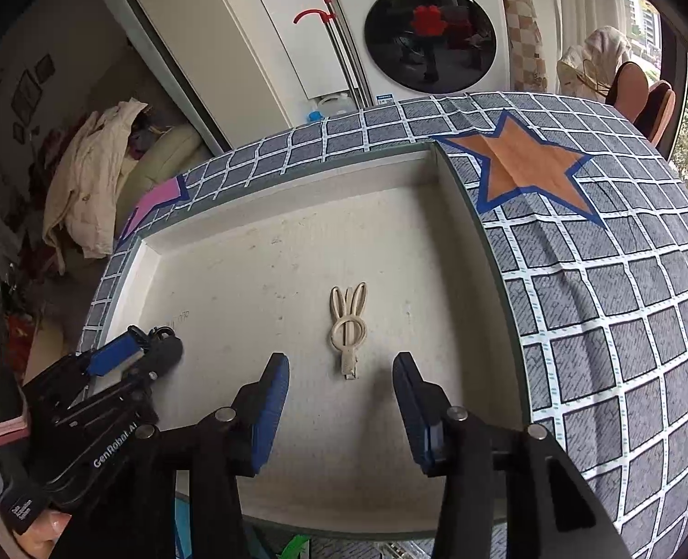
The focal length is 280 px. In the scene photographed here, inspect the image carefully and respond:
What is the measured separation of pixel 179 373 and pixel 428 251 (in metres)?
0.190

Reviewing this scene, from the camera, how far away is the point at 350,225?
0.194m

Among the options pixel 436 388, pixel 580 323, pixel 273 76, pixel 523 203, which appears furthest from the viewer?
pixel 273 76

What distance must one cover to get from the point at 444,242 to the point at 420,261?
0.021 m

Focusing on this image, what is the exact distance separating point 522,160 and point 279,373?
235mm

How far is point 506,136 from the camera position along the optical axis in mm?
206

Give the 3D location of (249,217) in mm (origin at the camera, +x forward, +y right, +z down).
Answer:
(224, -79, -53)

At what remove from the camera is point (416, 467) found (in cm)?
10.6

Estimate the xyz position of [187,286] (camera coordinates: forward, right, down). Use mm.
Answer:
(215, -134, 5)

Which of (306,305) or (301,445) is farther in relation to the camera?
(306,305)

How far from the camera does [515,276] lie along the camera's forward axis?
141 mm

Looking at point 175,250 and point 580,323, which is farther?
point 175,250

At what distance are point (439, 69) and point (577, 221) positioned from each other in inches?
40.99

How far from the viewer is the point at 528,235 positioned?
0.499 feet

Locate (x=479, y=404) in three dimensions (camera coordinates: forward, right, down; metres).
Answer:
(0.113, 0.064, 0.058)

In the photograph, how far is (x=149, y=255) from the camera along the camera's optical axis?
247 millimetres

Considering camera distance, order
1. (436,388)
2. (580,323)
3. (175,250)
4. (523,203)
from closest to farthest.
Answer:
(436,388)
(580,323)
(523,203)
(175,250)

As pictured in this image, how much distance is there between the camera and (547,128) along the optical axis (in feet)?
0.651

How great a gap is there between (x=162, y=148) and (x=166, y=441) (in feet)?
3.396

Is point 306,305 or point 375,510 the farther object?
point 306,305

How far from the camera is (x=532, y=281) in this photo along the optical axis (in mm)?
136

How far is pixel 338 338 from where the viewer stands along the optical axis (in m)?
0.151

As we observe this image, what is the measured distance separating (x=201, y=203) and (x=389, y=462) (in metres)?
0.313
